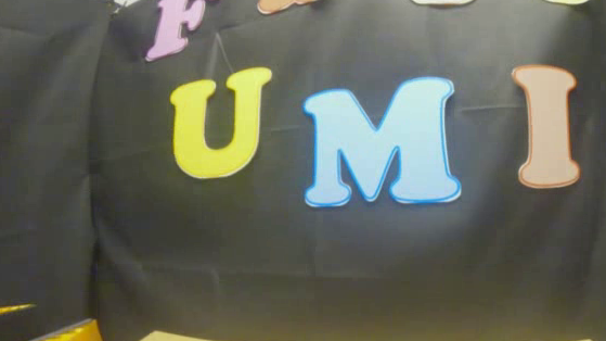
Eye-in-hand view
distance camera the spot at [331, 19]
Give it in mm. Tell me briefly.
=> I'd say 855 mm.
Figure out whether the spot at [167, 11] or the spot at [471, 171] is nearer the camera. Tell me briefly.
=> The spot at [471, 171].
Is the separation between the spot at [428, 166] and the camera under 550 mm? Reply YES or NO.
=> NO
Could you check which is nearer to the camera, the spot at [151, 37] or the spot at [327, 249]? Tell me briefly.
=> The spot at [327, 249], it seems.
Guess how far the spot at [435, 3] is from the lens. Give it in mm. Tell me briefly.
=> Roughly 771 mm from the viewpoint.
